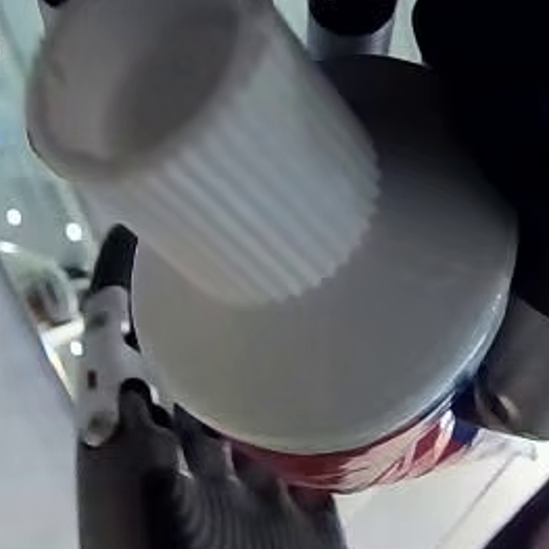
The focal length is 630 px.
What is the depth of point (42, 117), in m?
0.069
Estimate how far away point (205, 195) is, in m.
0.066
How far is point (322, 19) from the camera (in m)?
0.124
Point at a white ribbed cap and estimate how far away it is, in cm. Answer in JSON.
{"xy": [176, 101], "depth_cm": 6.4}
